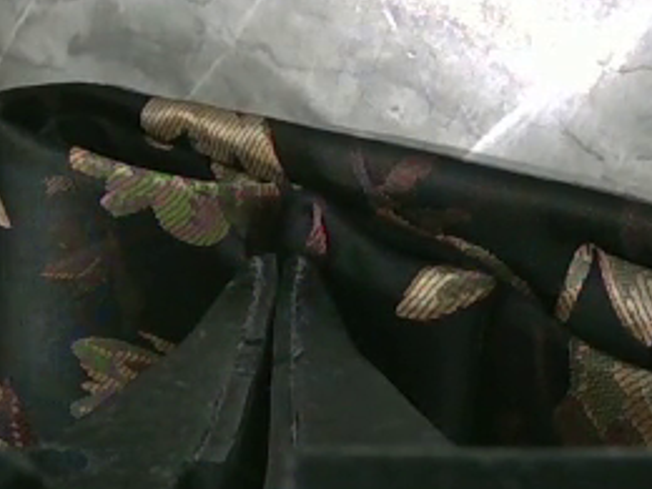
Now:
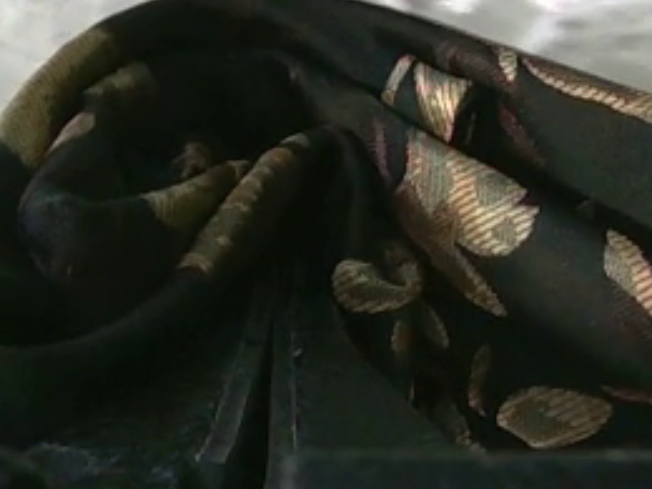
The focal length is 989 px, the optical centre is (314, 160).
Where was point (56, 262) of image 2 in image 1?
moved
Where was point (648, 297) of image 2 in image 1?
moved
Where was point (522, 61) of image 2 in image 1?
moved
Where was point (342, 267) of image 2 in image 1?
moved
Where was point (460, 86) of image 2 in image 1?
moved
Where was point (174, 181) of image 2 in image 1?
moved
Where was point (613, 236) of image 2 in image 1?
moved
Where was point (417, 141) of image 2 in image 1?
moved
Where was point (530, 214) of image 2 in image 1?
moved
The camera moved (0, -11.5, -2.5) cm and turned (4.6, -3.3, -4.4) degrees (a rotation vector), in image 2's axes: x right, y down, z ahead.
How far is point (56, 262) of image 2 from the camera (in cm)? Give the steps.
Same point in image 1: it moved, so can't triangulate
Depth ≈ 11.1 cm
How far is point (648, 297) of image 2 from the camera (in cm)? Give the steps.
Same point in image 1: it moved, so can't triangulate
Depth ≈ 11.2 cm
